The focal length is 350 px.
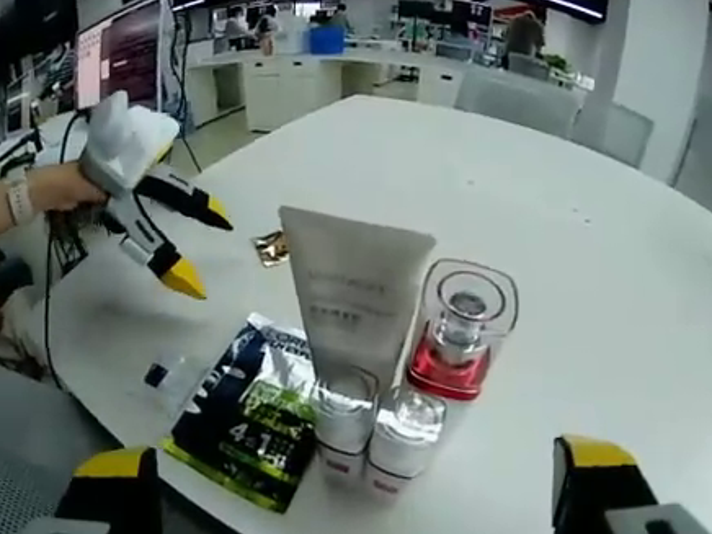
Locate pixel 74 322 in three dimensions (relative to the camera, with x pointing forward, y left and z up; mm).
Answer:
(311, 344, -59)

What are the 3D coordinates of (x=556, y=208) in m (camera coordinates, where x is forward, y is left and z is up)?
(0.521, -0.346, 0.109)

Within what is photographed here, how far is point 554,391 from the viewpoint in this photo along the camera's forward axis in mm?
260

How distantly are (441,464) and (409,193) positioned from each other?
0.40 m

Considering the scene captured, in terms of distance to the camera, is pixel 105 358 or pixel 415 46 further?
pixel 415 46

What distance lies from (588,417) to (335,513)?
0.759ft

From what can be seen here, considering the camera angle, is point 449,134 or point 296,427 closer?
point 296,427

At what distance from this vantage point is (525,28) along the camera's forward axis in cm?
277.7

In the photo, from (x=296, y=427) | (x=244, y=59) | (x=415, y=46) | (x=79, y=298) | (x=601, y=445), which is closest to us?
(x=601, y=445)

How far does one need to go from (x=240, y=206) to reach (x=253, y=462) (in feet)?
1.25

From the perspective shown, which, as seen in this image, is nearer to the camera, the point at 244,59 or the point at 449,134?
the point at 449,134

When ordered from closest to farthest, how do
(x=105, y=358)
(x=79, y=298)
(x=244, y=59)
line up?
(x=105, y=358)
(x=79, y=298)
(x=244, y=59)

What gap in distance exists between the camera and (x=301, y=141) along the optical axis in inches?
27.98

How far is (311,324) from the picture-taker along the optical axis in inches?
6.00

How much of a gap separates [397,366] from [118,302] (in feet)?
1.17

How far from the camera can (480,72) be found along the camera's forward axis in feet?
3.54

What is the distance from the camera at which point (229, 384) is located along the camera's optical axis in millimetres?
265

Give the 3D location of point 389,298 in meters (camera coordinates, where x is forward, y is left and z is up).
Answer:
(0.132, -0.013, -0.012)

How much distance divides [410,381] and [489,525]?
150 mm

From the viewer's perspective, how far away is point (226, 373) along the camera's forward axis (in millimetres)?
273

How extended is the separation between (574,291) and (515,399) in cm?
18.7

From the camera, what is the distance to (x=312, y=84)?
8.035 ft

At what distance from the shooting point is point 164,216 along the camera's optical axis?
0.48 meters
